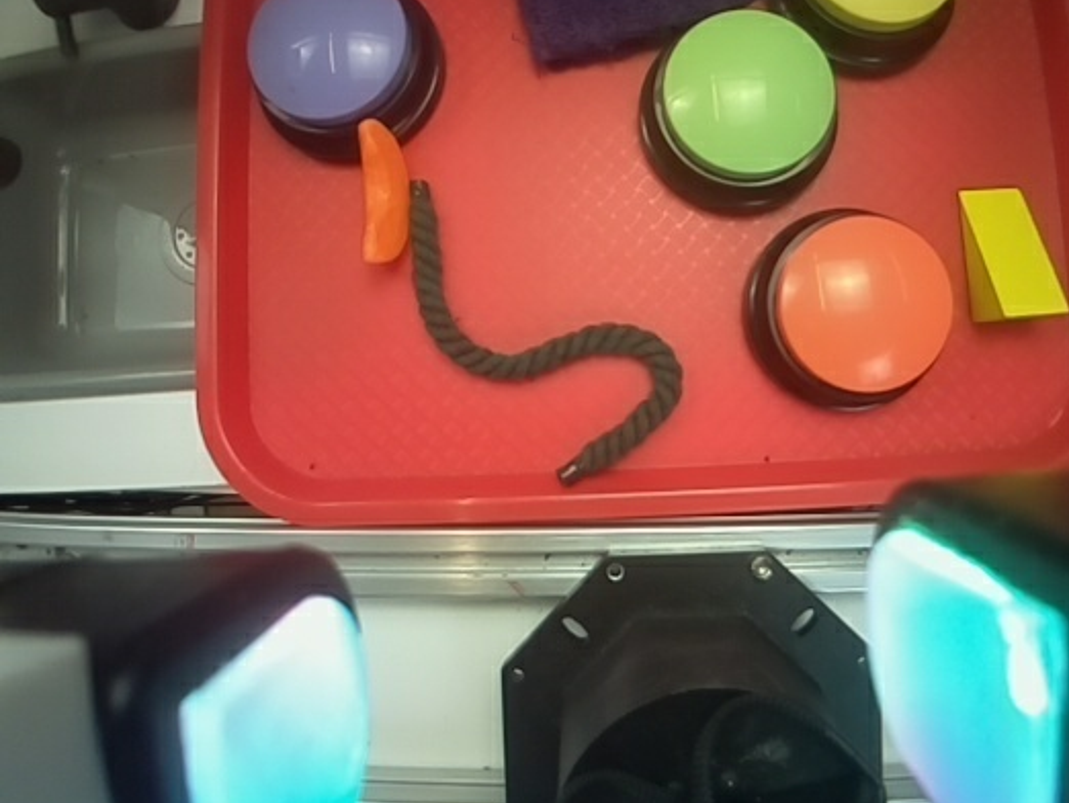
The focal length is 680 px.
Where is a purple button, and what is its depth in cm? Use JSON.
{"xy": [336, 41], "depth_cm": 27.3}
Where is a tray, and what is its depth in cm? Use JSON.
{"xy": [308, 461], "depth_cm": 29.2}
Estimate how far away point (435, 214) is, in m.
0.29
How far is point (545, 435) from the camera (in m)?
0.29
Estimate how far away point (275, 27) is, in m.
0.27
